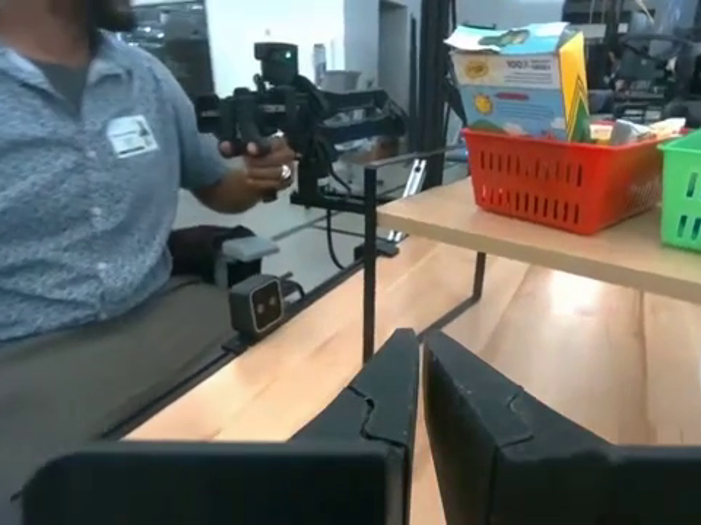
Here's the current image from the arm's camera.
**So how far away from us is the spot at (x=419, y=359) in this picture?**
8.8 centimeters

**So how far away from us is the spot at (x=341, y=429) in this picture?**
6.1 centimeters

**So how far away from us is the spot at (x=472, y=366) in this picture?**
8.3 centimeters

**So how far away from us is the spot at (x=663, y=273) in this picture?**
22.9 centimeters

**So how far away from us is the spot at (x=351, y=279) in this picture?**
59.4 centimeters

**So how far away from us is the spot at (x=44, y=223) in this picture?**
66.2 centimeters

